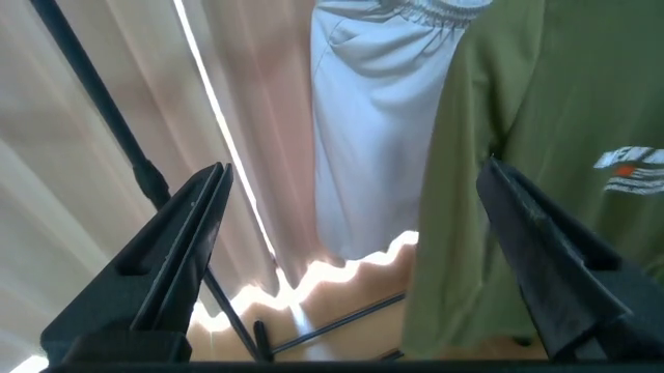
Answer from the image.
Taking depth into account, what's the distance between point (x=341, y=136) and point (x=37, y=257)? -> 80.6 centimetres.
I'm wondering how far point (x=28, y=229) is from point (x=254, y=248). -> 53.7 centimetres.
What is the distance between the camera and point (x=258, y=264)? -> 106.3 centimetres.
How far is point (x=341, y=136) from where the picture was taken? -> 70.4 centimetres.
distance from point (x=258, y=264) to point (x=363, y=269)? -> 38.8 centimetres.
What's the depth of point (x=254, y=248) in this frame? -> 101.1 centimetres.
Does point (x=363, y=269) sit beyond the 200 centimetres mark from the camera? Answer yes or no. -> No.
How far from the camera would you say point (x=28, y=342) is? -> 97.6 centimetres.
